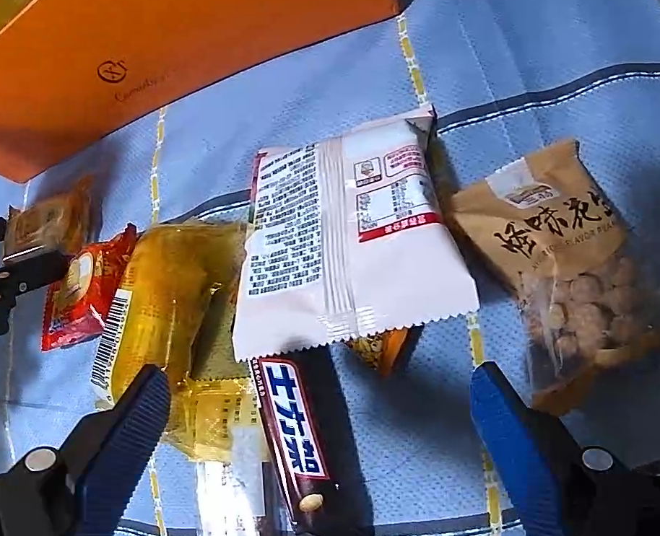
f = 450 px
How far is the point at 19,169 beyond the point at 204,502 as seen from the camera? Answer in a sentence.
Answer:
My estimate is 11.7cm.
